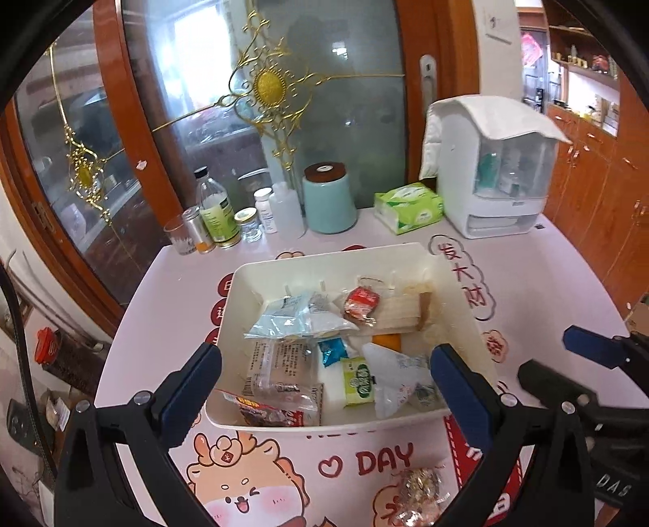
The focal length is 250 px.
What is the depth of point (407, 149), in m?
0.53
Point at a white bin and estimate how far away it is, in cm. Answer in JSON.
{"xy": [258, 284], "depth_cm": 40.3}
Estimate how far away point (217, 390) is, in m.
0.25
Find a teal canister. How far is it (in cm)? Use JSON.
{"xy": [329, 207], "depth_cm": 49.9}
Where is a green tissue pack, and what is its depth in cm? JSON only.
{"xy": [409, 207], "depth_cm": 47.9}
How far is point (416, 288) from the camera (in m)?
0.36
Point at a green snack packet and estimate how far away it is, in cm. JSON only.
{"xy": [359, 386], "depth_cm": 28.9}
